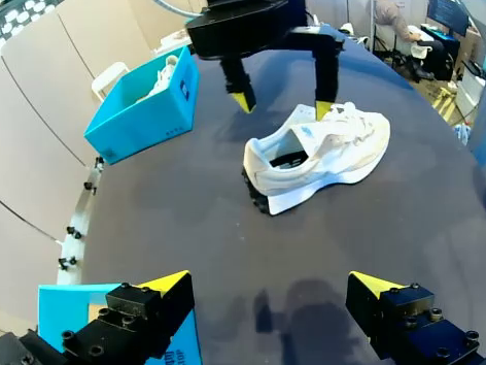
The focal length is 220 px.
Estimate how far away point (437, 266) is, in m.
0.257
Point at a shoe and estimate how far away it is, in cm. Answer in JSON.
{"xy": [312, 166], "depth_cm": 29.5}
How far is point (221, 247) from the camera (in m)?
0.344
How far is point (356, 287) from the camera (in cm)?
10.3
